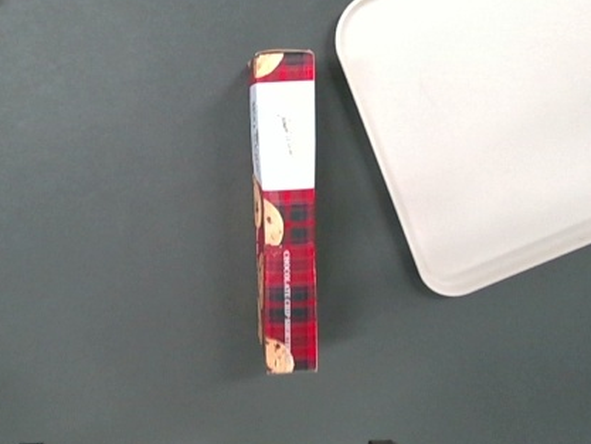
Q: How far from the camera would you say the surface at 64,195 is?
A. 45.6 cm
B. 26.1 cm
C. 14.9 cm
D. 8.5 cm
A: A
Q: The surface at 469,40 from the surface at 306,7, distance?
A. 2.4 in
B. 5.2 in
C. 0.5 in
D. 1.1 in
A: B
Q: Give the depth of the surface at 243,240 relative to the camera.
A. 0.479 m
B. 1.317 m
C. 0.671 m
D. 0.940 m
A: A
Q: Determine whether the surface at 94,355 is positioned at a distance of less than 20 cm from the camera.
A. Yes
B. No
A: B
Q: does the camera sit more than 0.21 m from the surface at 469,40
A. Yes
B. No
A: A
